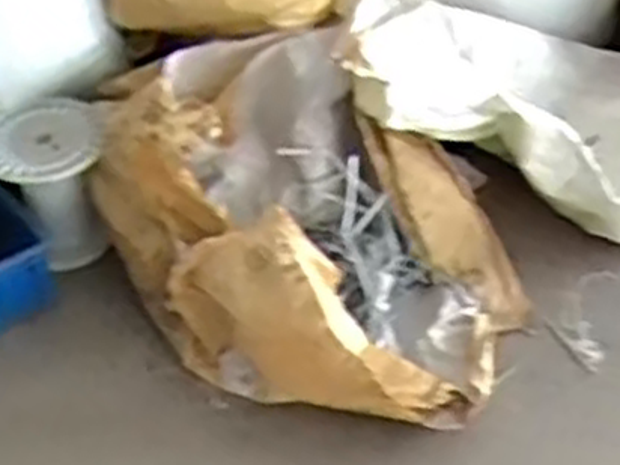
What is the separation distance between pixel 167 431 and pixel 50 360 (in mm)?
232

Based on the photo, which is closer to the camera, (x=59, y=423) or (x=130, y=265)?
(x=59, y=423)

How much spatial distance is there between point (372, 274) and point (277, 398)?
11.13 inches

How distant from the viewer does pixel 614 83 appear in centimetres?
197.7

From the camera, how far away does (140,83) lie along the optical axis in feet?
5.736

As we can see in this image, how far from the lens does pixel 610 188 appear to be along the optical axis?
1.802 metres

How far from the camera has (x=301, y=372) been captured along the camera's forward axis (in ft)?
5.039

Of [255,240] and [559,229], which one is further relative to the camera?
[559,229]

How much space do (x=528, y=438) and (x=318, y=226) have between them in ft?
1.603

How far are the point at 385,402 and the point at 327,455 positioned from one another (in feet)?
0.381

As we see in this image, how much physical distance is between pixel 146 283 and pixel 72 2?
471 mm

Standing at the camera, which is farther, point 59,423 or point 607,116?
point 607,116

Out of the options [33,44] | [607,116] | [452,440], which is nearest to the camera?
[452,440]

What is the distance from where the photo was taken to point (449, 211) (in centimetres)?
176.3

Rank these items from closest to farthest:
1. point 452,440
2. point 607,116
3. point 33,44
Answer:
point 452,440
point 33,44
point 607,116

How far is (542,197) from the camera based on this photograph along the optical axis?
181.3 cm

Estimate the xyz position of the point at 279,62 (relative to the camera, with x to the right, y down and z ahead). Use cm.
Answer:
(-5.0, -27.4, 174.5)

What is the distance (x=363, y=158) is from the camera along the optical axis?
173.5cm

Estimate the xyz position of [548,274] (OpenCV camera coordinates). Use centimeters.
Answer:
(39.3, 6.9, 180.4)

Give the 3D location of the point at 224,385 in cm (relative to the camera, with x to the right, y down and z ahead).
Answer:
(-13.1, 23.6, 167.8)

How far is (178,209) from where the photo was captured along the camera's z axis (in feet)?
5.571

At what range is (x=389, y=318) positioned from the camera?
172.9cm

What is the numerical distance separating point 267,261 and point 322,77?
0.304 metres
